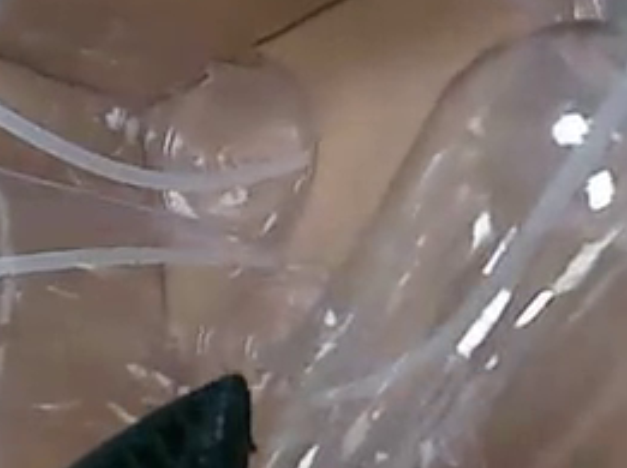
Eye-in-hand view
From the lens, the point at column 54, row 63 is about 22.5 centimetres away.
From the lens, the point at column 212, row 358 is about 22.9 centimetres away.
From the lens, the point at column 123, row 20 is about 22.4 centimetres away.
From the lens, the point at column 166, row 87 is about 24.2 centimetres away.
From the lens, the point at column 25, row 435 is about 19.3 centimetres away.
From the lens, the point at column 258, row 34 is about 23.7 centimetres away.
